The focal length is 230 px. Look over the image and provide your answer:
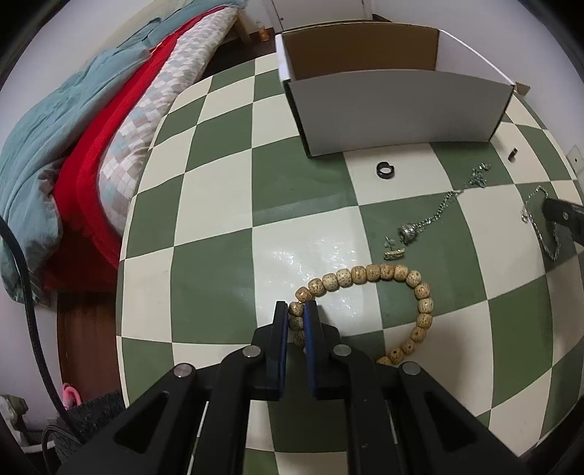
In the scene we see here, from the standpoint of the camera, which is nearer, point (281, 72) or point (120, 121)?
point (281, 72)

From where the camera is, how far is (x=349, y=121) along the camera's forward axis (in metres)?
0.132

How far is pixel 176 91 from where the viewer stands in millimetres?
355

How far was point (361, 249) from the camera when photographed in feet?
0.446

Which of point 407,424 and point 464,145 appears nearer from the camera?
point 407,424

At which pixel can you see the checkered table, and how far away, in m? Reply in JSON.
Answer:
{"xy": [219, 205], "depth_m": 0.175}

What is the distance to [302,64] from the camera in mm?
177

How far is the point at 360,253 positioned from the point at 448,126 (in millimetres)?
129

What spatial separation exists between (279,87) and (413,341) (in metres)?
0.281

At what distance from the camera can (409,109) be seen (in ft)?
0.389

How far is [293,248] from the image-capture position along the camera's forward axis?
14.7 cm

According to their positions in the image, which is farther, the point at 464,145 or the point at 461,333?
the point at 464,145

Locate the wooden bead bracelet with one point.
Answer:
(387, 271)

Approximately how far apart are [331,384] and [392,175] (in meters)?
0.142

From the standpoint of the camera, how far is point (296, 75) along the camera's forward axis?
0.190 meters

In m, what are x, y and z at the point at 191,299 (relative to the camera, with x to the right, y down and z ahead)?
(-0.077, 0.038, 0.154)

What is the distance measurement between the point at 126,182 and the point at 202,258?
8.57 inches

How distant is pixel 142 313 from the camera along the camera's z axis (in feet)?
0.532

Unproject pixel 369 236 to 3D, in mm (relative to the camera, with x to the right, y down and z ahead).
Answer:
(48, -8, 137)
